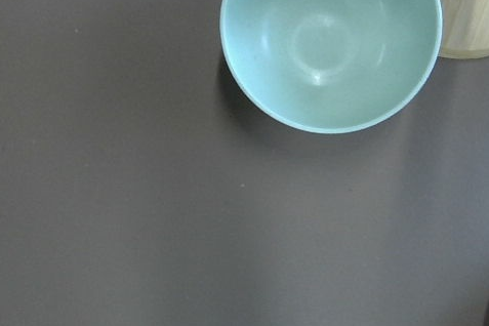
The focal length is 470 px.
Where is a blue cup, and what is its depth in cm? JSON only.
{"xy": [331, 9], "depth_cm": 33.3}
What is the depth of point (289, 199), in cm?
34.2
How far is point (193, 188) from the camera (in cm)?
34.2
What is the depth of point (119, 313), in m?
0.34
